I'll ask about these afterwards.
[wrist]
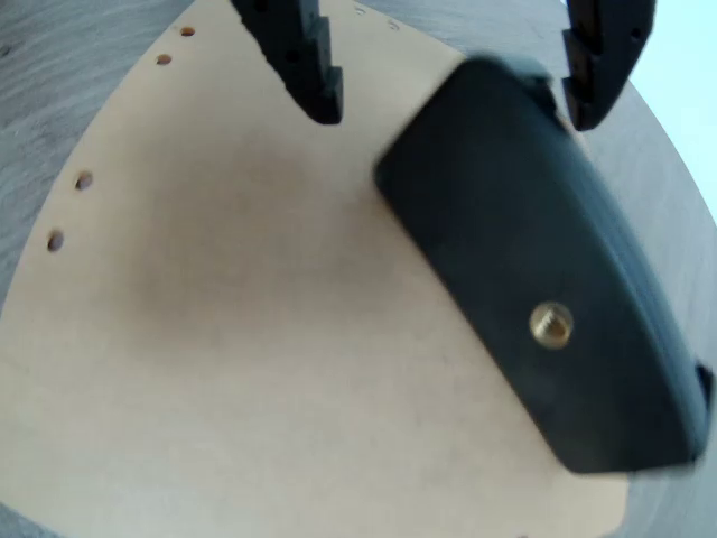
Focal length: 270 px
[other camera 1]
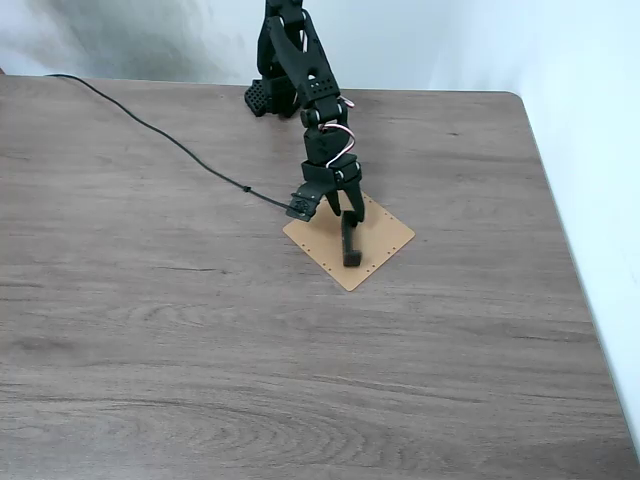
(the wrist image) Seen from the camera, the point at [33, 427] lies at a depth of 10.1 centimetres.
